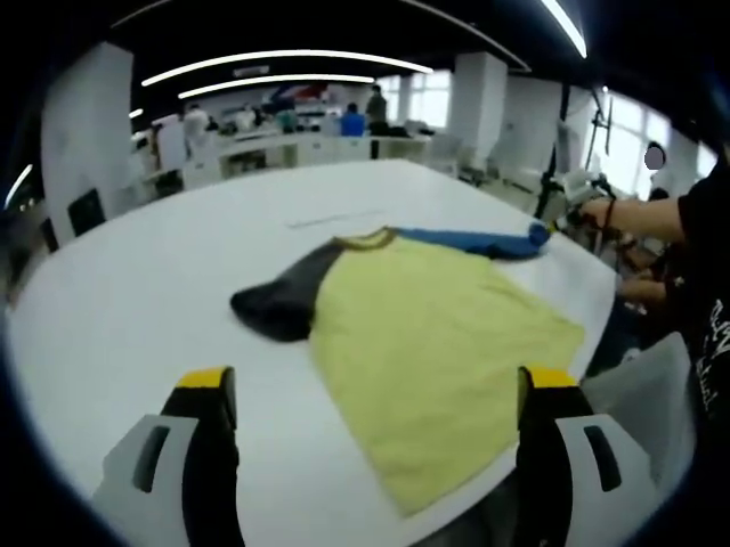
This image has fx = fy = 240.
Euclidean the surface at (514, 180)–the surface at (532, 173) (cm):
249.1
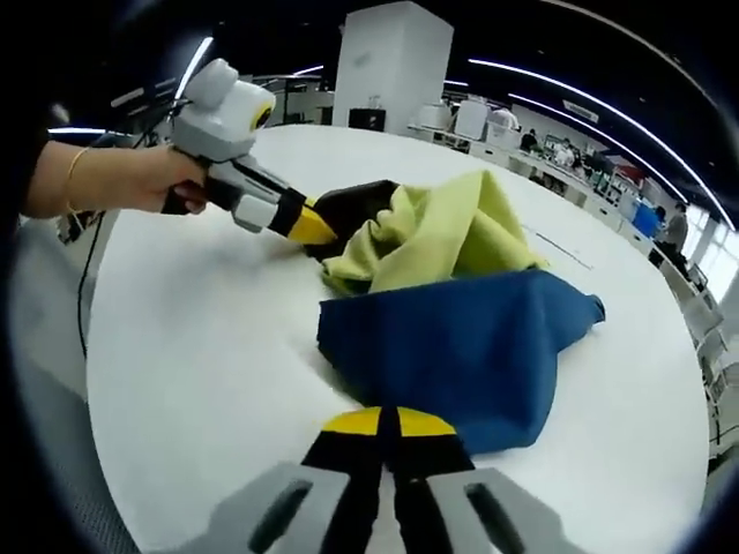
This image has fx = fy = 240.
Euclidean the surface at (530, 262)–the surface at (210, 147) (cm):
22.5
